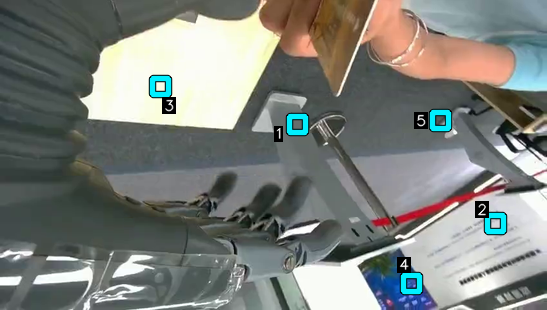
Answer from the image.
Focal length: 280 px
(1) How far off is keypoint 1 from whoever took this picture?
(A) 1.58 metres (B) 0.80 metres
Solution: A
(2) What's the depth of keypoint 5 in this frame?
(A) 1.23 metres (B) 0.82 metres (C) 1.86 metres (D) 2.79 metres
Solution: D
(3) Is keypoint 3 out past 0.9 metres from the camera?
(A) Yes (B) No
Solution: B
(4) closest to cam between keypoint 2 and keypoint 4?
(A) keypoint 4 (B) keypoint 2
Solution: B
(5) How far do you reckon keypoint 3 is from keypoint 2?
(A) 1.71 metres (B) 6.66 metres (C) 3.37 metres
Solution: B
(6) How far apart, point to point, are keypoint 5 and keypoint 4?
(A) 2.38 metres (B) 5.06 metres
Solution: B
